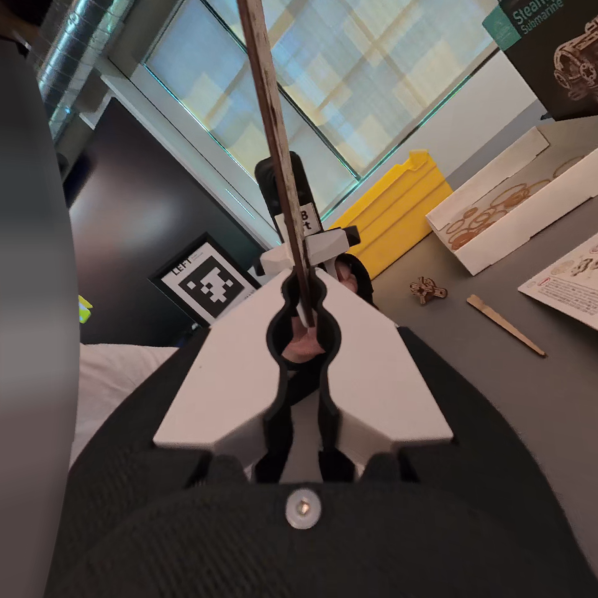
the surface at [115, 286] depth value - 68.2 in
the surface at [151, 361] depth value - 16.4 in
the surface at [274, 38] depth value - 98.3 in
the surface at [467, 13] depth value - 87.9 in
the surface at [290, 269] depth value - 5.0 in
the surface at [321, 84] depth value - 100.9 in
